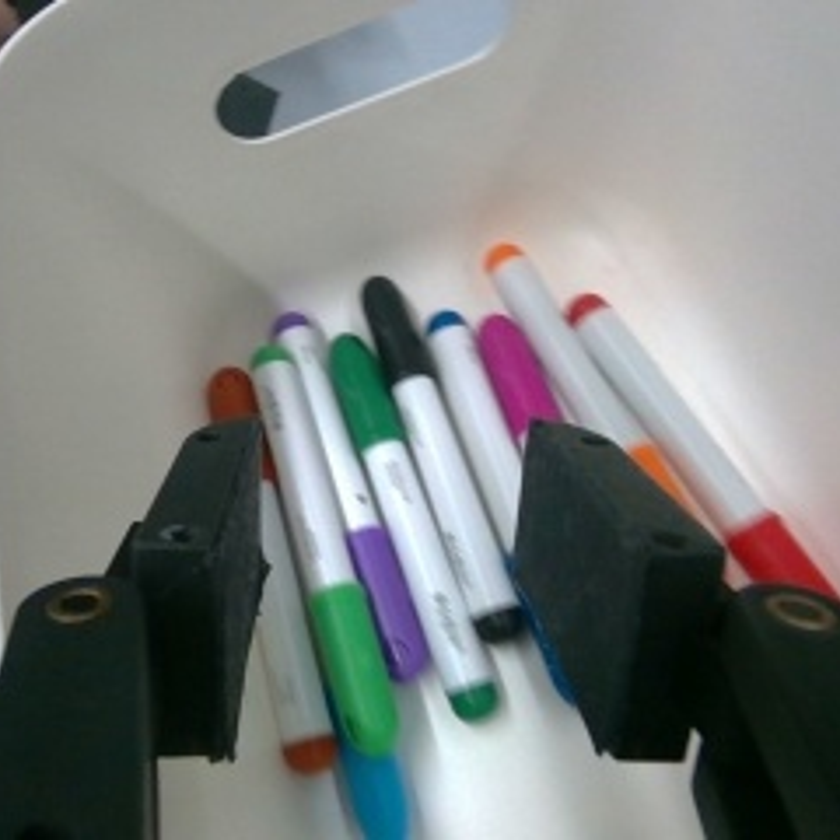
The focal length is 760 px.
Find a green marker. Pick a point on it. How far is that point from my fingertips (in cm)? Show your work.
Where the fingertips would meet: pixel (377, 464), depth ~ 11.2 cm
Green marker: pixel (463, 666), depth ~ 21.9 cm
Ahead = object depth - fingertip depth = 21.9 - 11.2 = 10.7 cm
Right of the fingertips ~ 3.3 cm
Down from the fingertips ~ 6.5 cm
Straight-line distance = sqrt(ahead**2 + right**2 + down**2) = sqrt(10.7**2 + 3.3**2 + 6.5**2) = 12.9 cm
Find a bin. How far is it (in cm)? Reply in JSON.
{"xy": [768, 166], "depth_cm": 19.7}
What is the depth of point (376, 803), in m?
0.211
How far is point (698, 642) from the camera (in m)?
0.074
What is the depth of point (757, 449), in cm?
23.1
